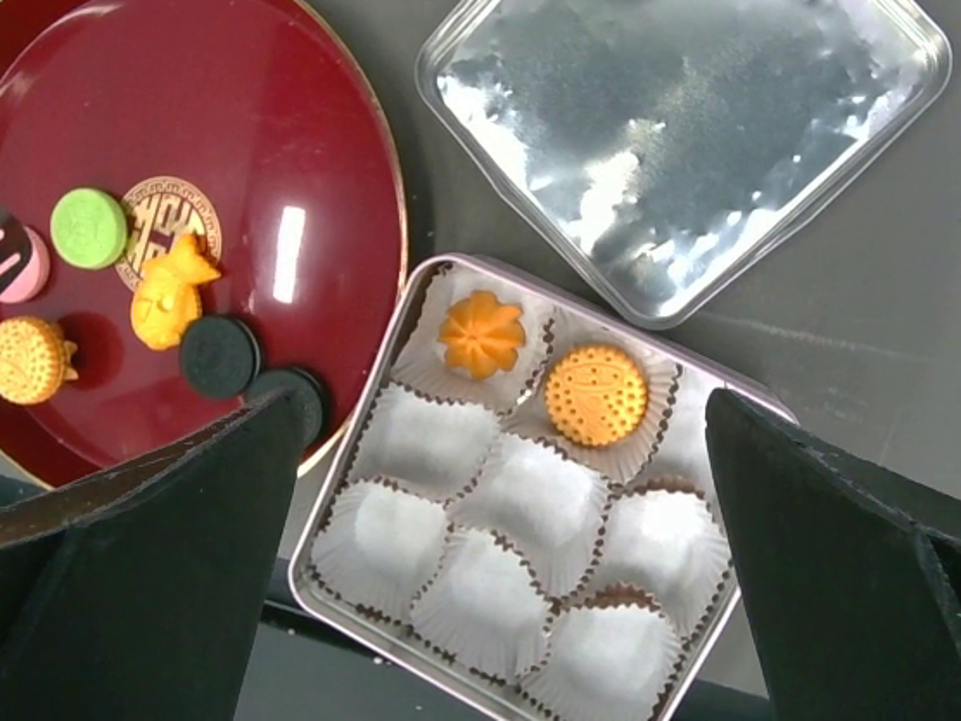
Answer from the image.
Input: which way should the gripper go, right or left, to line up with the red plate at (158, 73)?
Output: Left.
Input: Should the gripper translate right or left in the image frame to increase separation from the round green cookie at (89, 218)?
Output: Right.
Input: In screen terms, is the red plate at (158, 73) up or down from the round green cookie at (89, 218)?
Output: Up.
